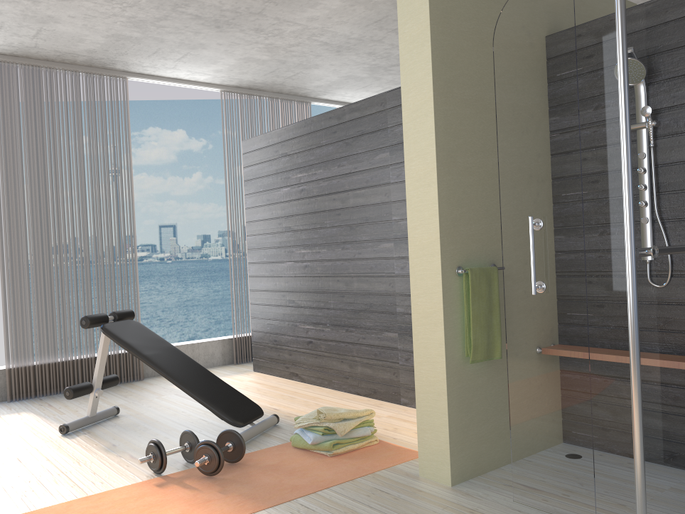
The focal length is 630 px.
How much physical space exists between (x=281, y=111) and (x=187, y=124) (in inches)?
1150

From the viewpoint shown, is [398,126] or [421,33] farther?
[398,126]

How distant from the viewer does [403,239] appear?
4.22 m

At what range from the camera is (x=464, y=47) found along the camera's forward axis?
115 inches

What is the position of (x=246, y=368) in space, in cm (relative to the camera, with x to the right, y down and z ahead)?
(-92, 107, 603)

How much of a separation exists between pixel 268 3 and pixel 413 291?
245cm

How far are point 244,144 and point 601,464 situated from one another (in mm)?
4369

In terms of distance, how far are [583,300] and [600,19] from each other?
983 mm

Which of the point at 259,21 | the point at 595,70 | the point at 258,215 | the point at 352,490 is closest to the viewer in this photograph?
the point at 595,70

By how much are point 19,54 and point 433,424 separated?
438 centimetres

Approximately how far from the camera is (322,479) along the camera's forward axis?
2.95 m

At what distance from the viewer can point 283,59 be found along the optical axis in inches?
216

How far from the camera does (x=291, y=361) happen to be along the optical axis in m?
5.35

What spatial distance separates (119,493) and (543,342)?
202 cm

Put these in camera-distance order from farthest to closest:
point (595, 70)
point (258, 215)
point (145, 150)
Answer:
point (145, 150) → point (258, 215) → point (595, 70)

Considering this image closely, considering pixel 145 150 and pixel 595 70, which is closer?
pixel 595 70

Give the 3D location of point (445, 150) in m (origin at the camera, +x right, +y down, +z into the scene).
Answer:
(0.46, -0.48, 2.82)

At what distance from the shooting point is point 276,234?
5.45m

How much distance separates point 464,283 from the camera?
9.30ft

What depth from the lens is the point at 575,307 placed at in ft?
7.58

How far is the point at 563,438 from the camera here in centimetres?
237

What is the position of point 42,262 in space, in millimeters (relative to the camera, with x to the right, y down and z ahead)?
(-2479, 47, 5201)

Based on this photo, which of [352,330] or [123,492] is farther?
[352,330]
